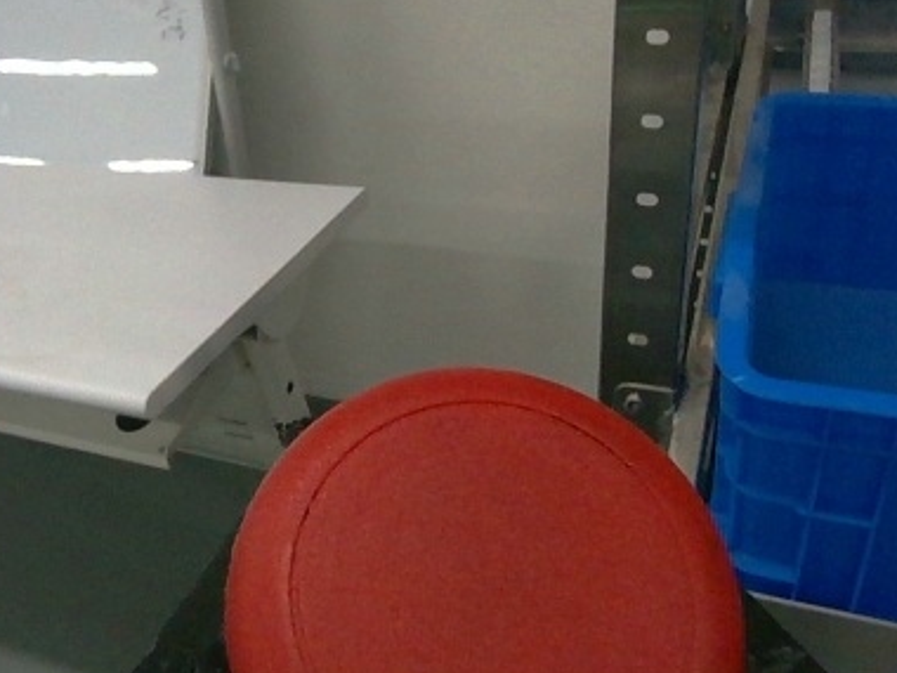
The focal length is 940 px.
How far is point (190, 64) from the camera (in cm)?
133.1
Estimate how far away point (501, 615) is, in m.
0.067
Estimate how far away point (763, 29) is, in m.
1.135
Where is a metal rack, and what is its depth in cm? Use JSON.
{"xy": [669, 41], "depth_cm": 54.0}
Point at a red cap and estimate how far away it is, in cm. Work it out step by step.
Pixel: (485, 593)
Opposite edges: (227, 592), (740, 592)
Span in pixels = 740 − 227 = 513 px
Physical span ≈ 3.8 cm
Depth = focal length × physical span / span in pixels = 940 × 3.8 / 513 = 7.0 cm
